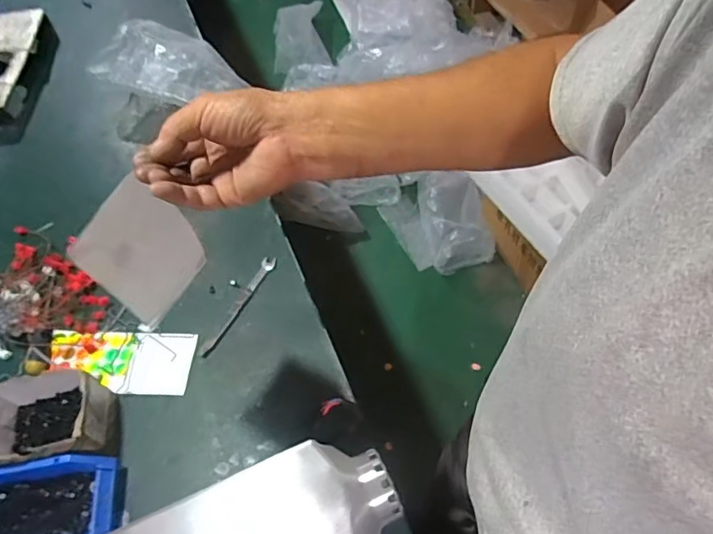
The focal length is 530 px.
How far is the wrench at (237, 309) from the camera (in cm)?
88.1
